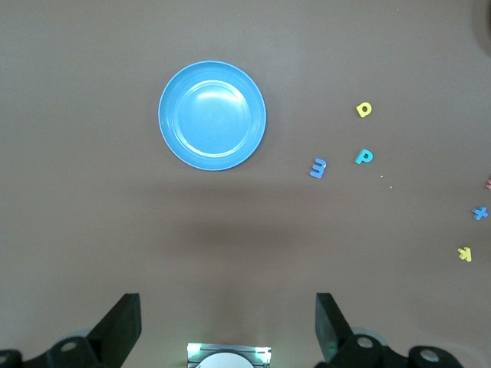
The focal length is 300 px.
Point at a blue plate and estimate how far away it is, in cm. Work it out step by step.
Position in the image: (212, 109)
Endpoints: (212, 60), (212, 170)
Size in pixels = 170 - 60 = 110 px
Real size: about 19.9 cm
Distance from the camera = focal length * real size / size in pixels = 300 * 19.9 / 110 = 54.3 cm
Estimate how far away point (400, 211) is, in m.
0.616
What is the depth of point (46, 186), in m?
0.598
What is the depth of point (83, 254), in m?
0.632
